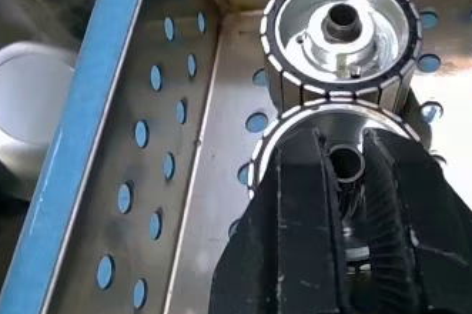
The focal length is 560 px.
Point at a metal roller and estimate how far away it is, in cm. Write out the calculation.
Location: (341, 32)
Edges: (261, 39), (421, 39)
Size in pixels = 421 − 261 = 160 px
Actual size ≈ 3.5 cm
Depth = focal length × actual size ÷ size in pixels = 560 × 3.5 ÷ 160 = 12.2 cm
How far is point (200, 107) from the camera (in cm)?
15.7
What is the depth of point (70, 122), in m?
0.175
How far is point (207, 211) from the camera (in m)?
0.143
